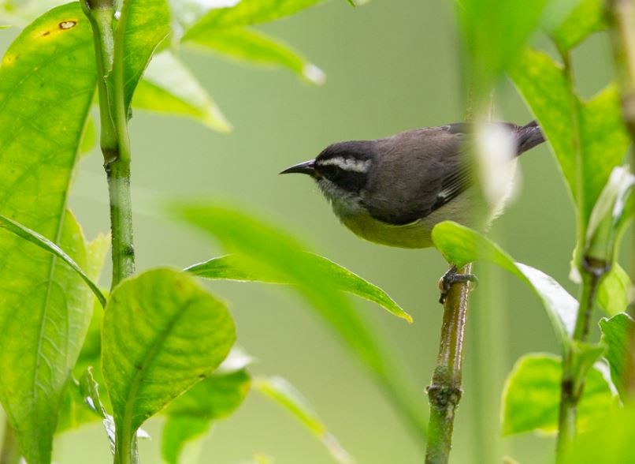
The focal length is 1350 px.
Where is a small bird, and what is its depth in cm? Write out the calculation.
Pixel: (408, 182)
Edge pixels: (280, 173), (543, 140)
Size in pixels = sqrt((543 - 280)^2 + (173 - 140)^2) = 265 px
Actual size: about 10.0 cm
Distance = focal length * actual size / size in pixels = 1350 * 10.0 / 265 = 50.9 cm
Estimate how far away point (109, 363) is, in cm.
26.7
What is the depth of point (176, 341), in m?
0.262
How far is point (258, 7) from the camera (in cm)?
29.3
